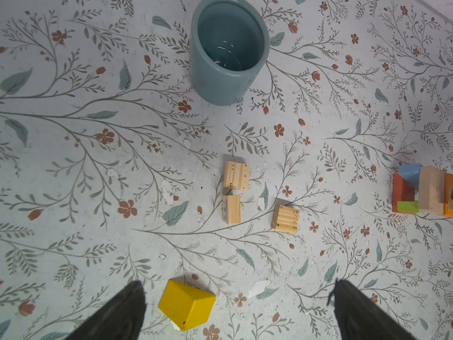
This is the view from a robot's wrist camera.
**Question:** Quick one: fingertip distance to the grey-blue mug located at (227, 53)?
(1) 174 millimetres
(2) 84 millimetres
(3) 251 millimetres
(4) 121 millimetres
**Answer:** 3

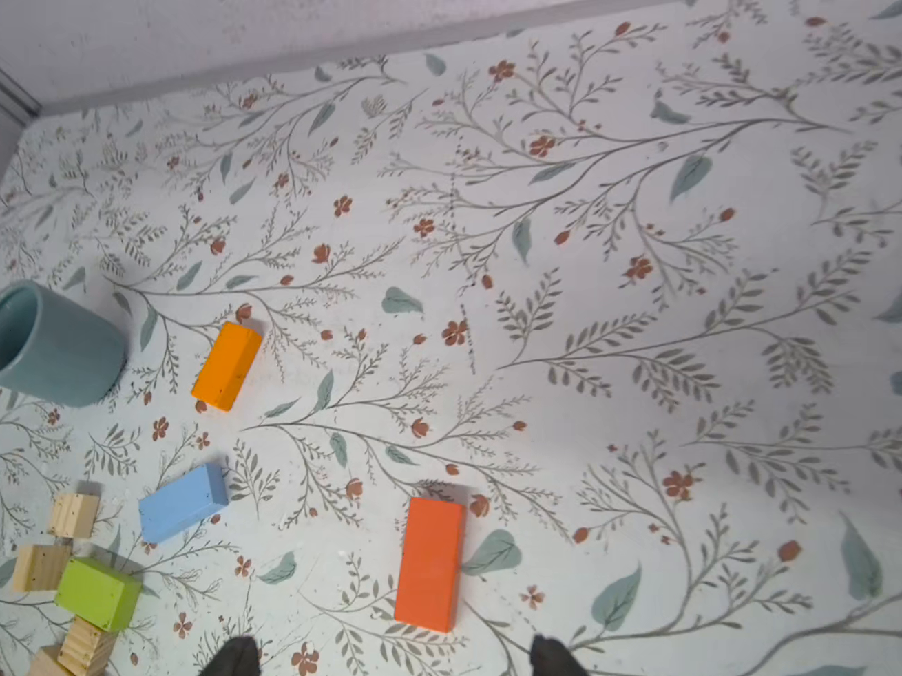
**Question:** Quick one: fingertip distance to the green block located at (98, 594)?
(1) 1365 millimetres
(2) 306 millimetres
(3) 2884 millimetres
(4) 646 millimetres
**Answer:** 2

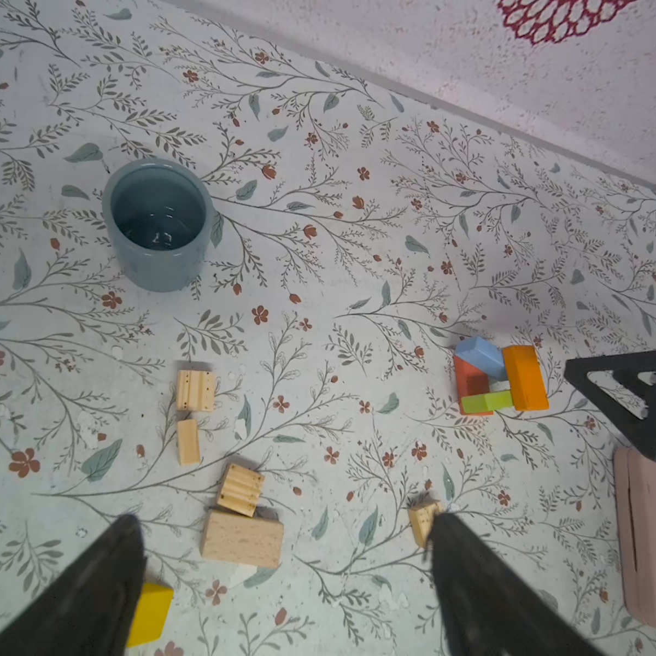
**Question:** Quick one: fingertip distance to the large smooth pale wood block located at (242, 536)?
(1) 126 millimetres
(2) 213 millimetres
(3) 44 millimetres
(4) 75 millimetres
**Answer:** 2

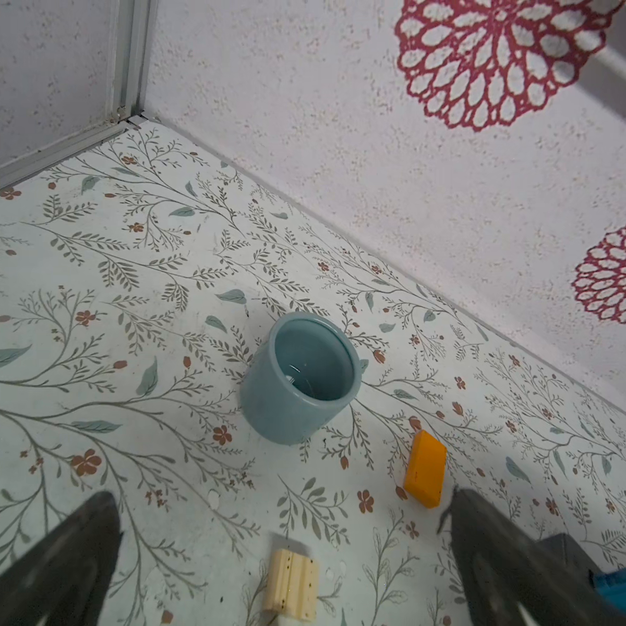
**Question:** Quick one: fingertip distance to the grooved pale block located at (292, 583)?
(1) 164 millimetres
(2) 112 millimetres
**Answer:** 1

